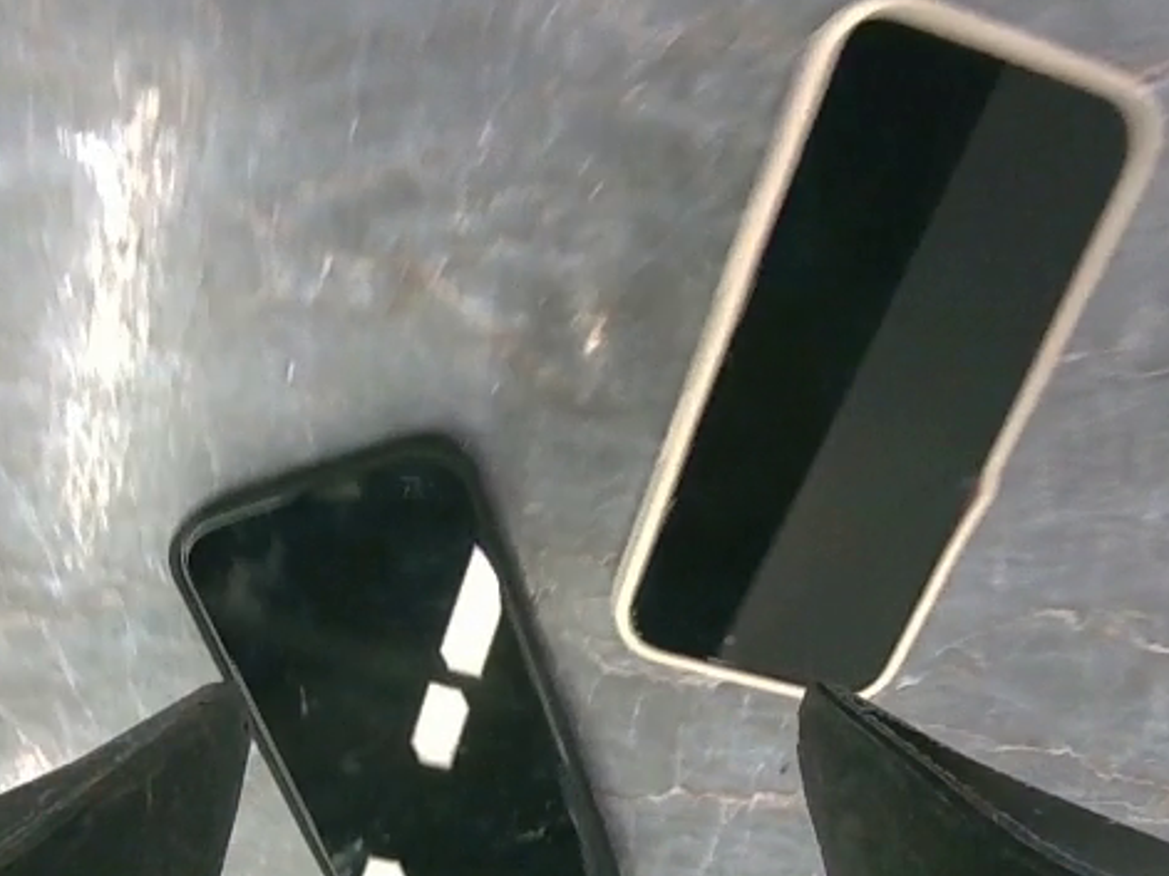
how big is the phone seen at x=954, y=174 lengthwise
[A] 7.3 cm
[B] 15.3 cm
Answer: B
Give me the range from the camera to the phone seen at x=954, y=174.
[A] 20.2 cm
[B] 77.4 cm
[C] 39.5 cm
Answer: A
